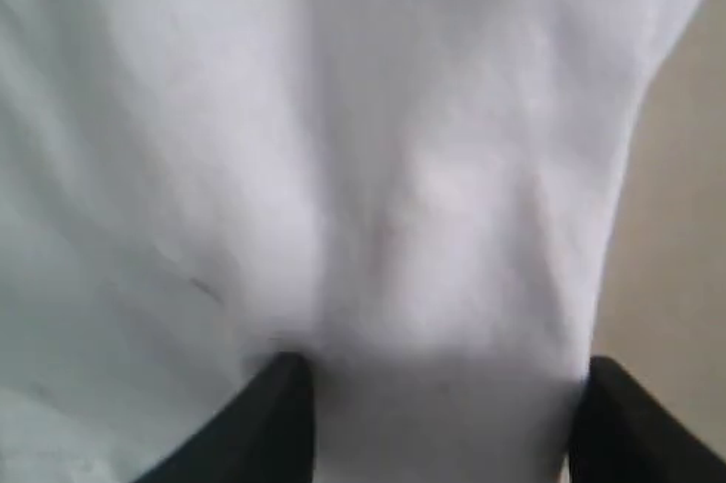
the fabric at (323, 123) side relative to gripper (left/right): Left
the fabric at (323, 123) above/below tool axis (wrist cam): 4.8 centimetres up
